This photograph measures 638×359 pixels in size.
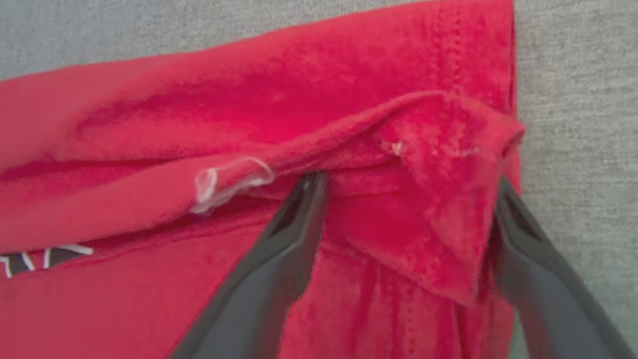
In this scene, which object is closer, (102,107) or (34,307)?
(102,107)

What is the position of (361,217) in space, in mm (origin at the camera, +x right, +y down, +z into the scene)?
(12, 10, 107)

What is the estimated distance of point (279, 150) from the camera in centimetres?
10.9

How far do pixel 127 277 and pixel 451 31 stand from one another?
0.432ft

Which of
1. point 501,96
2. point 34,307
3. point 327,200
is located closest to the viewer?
point 501,96

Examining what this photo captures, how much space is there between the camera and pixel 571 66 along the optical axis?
9.0cm

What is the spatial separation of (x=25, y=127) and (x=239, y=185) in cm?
11.0

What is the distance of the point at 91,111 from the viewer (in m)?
0.148

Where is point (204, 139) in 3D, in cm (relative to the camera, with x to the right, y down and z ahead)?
(-3.5, -1.3, 13.2)

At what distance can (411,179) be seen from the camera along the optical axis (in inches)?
3.89

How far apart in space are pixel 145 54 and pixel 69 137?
41 millimetres

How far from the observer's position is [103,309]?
0.152m

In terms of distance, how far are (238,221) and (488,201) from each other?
0.078m

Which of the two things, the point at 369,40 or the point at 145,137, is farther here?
the point at 145,137

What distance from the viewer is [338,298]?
0.366ft

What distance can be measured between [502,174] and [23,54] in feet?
0.767

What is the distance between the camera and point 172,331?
0.135 m

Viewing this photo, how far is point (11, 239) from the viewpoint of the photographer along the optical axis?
0.544 feet

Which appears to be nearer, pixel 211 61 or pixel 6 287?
pixel 211 61

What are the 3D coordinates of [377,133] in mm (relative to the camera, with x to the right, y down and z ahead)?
(15, -12, 100)

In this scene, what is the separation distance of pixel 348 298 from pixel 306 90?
0.059 m

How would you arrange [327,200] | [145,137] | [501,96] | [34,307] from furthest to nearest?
1. [34,307]
2. [145,137]
3. [327,200]
4. [501,96]

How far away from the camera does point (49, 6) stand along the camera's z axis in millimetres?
211
